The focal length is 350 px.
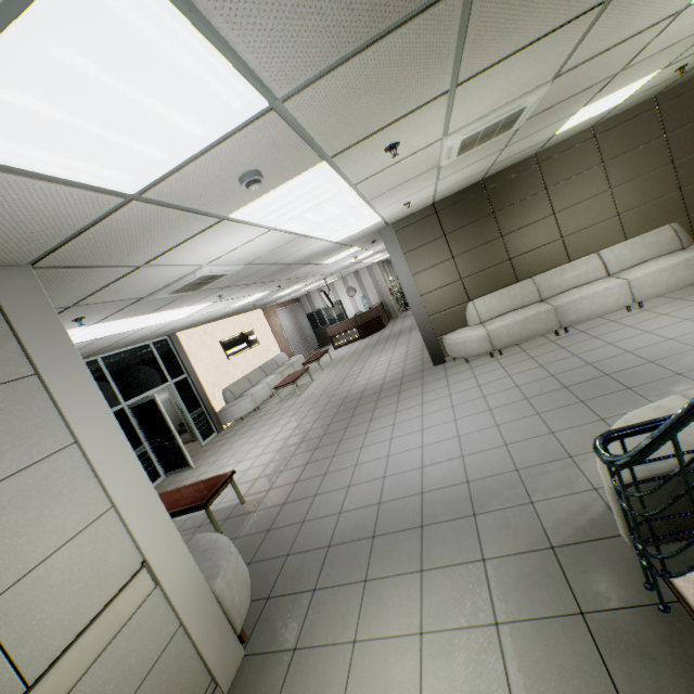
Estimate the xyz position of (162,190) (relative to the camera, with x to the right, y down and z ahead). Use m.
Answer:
(-1.12, -0.95, 2.10)

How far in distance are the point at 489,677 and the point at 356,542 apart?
1.66 metres

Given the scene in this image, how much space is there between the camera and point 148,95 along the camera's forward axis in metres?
1.36

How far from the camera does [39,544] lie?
6.18 ft

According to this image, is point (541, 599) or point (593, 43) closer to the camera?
point (541, 599)

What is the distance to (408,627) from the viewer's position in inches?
95.2

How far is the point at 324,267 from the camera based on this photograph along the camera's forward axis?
10.3 meters

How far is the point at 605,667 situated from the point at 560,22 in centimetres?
370

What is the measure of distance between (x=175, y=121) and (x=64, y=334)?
5.54 ft

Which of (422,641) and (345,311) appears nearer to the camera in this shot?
(422,641)

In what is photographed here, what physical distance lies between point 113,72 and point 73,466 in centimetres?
215

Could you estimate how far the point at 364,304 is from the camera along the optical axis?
20.1m

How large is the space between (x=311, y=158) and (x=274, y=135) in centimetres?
58

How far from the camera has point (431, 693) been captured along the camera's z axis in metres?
2.00

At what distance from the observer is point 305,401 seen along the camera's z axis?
9859 mm

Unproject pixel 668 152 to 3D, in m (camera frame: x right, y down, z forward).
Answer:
(5.74, -3.48, 6.20)

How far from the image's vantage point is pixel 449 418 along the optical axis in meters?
5.18

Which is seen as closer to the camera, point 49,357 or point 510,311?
point 49,357

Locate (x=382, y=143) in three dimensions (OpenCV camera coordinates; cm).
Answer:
(29, -168, 287)

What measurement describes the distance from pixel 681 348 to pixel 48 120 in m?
6.17

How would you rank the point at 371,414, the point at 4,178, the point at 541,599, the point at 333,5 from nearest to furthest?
the point at 333,5 → the point at 4,178 → the point at 541,599 → the point at 371,414

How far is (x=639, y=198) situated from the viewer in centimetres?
644

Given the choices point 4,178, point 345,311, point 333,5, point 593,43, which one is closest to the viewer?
point 333,5
